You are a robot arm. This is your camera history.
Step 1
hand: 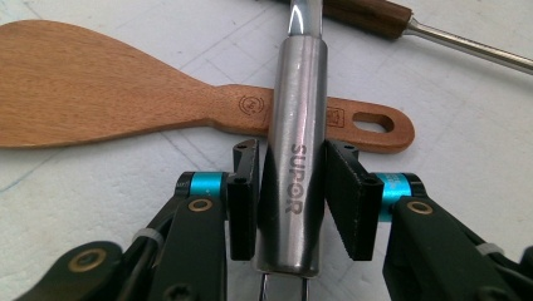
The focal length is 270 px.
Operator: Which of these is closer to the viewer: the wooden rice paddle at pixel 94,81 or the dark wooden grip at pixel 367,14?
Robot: That's the wooden rice paddle.
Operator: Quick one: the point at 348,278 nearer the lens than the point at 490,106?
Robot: yes
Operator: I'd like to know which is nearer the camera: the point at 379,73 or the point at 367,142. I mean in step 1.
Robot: The point at 367,142 sits closer.
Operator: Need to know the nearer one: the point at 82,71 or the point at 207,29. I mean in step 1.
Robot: The nearer one is the point at 82,71.
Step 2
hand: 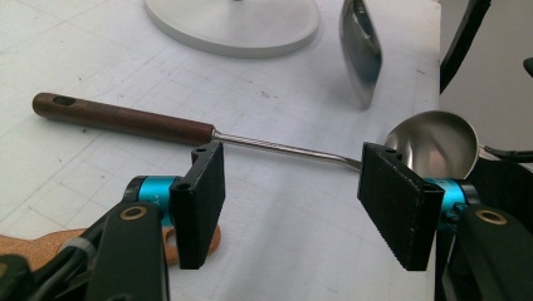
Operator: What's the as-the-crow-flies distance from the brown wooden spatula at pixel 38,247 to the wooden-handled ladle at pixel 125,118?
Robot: It comes to 9.1 centimeters.
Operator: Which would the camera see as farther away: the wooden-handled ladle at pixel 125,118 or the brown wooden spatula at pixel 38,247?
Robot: The wooden-handled ladle is further.
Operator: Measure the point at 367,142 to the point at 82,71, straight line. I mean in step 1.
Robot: Roughly 14.4 centimeters in a straight line.
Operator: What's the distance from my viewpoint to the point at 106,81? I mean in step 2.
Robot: I'd say 23.0 centimeters.
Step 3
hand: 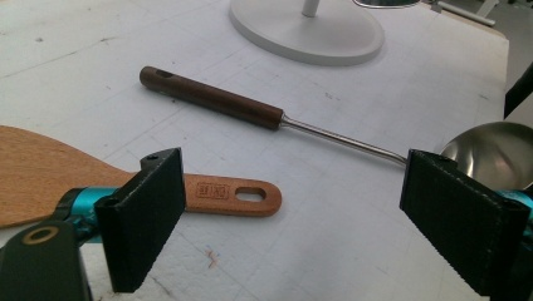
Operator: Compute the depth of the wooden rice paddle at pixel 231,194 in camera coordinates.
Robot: 17.4 centimeters from the camera.
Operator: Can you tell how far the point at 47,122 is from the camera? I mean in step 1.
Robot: The camera is 12.2 centimeters from the point at 47,122.
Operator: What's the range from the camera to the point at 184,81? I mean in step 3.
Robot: Estimated at 22.6 centimeters.
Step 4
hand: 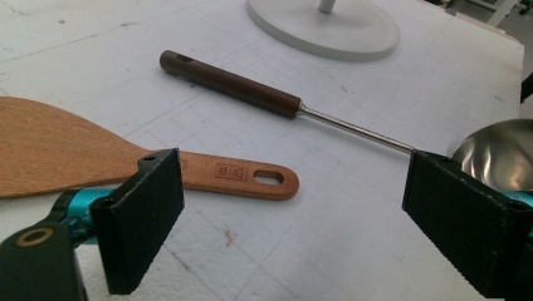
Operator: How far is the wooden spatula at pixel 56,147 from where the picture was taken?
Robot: 16.6 centimeters.
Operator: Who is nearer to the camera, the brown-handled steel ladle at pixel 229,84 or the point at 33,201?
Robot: The point at 33,201 is closest.
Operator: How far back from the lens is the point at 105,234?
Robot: 6.3 centimeters.
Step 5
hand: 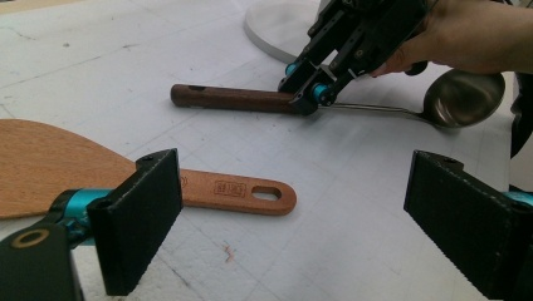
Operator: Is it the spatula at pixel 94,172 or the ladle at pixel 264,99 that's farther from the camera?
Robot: The farther one is the ladle.
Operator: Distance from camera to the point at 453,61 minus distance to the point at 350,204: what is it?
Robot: Close to 3.3 centimeters.
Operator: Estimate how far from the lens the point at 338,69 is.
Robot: About 22.2 centimeters from the camera.
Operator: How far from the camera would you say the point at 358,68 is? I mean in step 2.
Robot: The depth is 24.4 centimeters.
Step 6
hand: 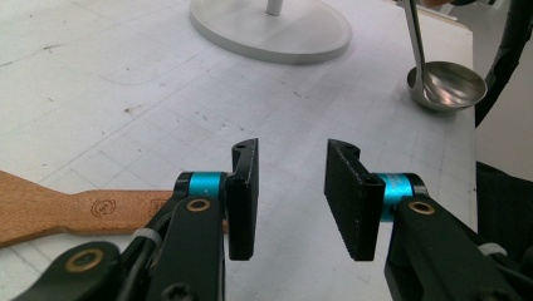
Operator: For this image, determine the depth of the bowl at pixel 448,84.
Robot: That's 29.1 centimeters.
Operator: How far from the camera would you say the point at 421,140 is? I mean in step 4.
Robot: Looks like 24.4 centimeters.
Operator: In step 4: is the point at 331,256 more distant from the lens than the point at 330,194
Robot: no
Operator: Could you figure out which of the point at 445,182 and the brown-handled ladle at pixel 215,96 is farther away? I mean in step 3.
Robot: It's the brown-handled ladle at pixel 215,96.
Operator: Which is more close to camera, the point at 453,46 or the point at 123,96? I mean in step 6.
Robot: the point at 123,96
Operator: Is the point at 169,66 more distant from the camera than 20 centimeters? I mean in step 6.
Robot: yes
